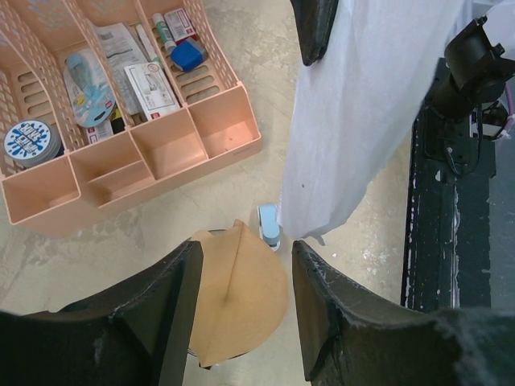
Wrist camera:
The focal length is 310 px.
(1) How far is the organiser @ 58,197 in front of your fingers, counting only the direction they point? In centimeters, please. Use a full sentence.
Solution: The axial distance from the jaws to the organiser @ 58,197 is 22.3 cm.
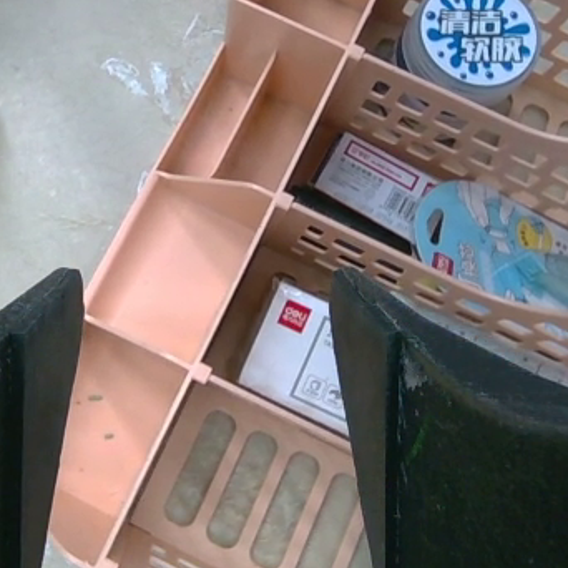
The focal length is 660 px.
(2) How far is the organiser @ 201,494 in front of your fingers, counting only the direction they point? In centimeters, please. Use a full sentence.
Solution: The axial distance from the jaws to the organiser @ 201,494 is 1.3 cm.
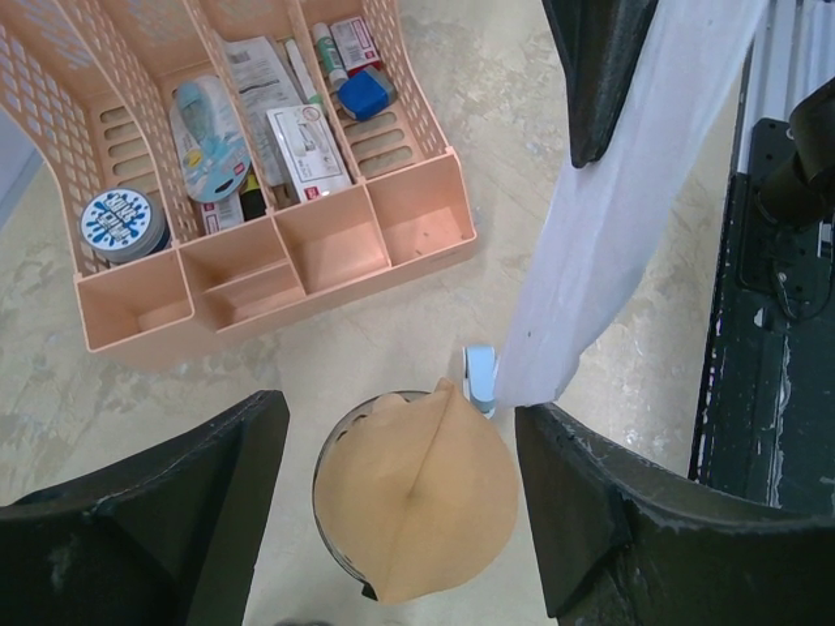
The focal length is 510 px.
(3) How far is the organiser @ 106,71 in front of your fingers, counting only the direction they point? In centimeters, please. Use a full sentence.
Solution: The axial distance from the jaws to the organiser @ 106,71 is 33.0 cm.
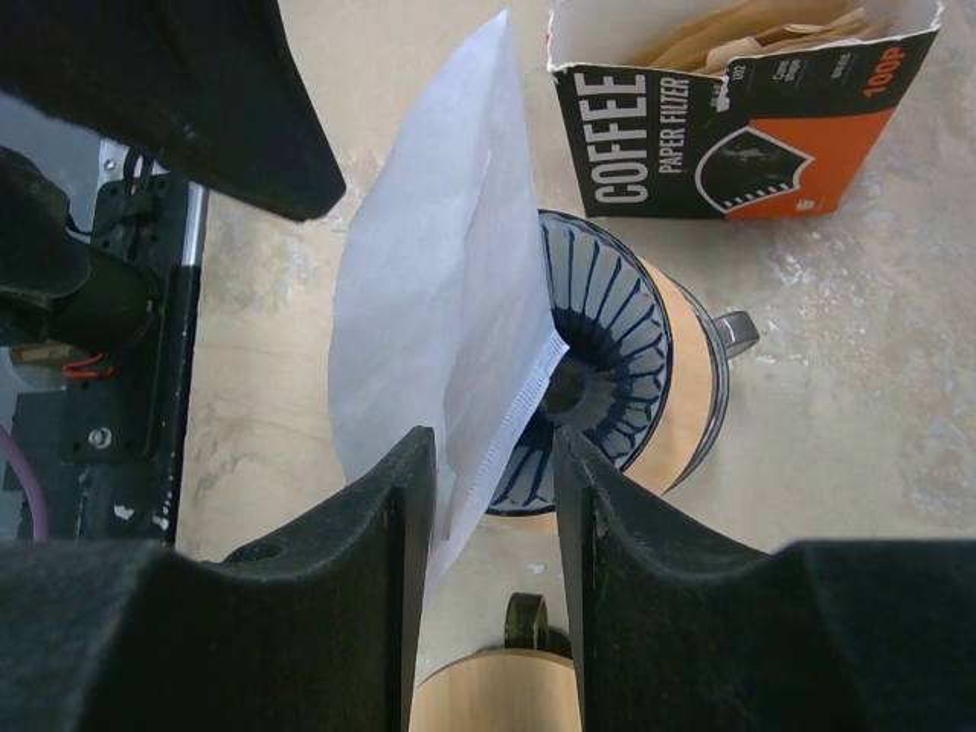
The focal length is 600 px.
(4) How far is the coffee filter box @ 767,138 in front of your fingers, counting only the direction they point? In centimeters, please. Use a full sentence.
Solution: The axial distance from the jaws to the coffee filter box @ 767,138 is 15.7 cm.
